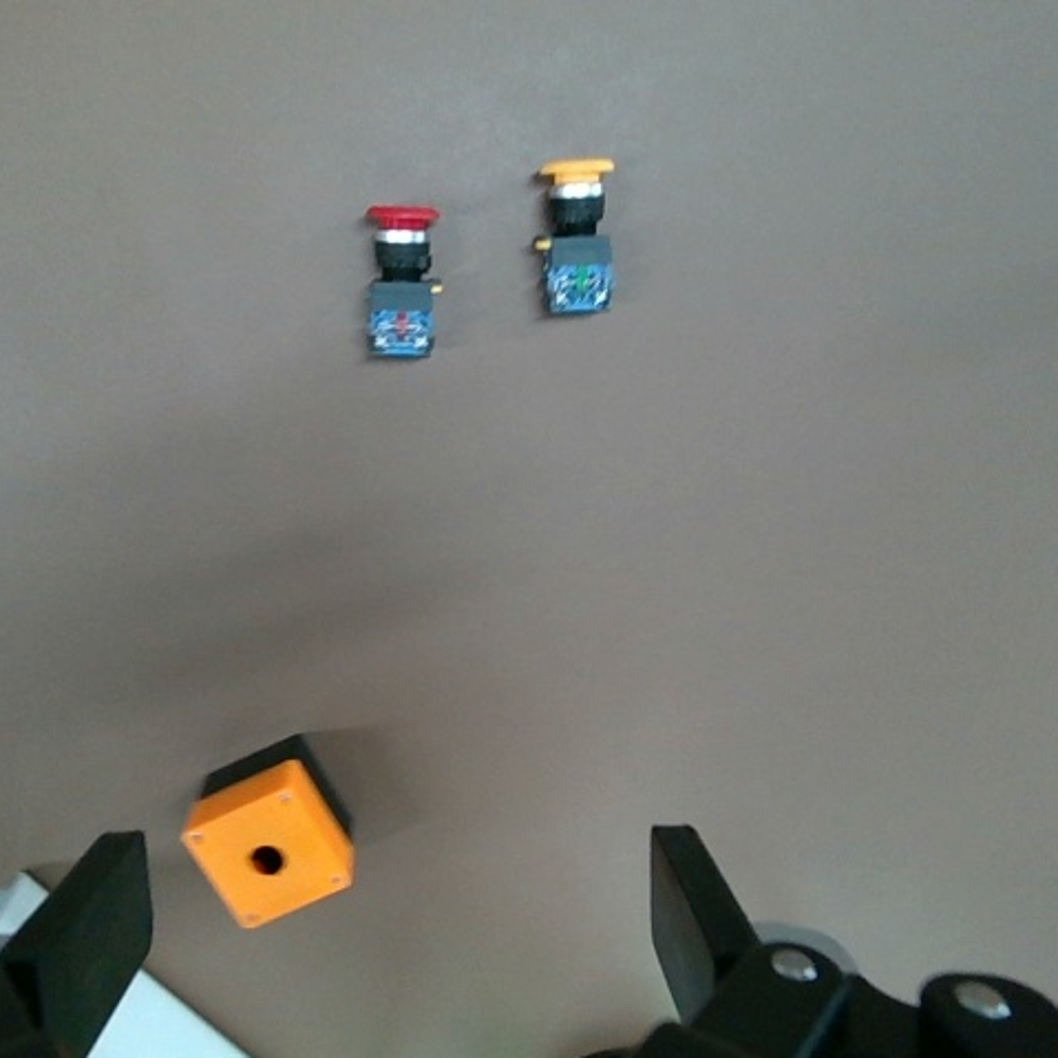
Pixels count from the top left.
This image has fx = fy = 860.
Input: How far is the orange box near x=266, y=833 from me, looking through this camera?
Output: ~49.9 centimeters
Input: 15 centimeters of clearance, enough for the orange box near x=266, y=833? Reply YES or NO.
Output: YES
